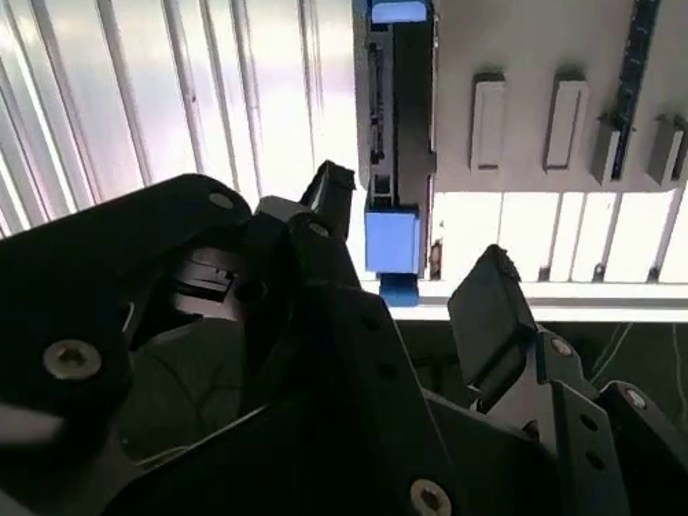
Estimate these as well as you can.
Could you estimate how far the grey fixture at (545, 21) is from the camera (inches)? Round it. Roughly 12 in
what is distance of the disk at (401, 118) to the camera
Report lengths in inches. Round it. Roughly 7 in
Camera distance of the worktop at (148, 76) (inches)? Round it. Roughly 14 in
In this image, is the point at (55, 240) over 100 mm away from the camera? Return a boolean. False
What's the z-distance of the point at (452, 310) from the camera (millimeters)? Roughly 155 mm
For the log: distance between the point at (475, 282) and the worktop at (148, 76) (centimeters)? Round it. Roughly 28 cm
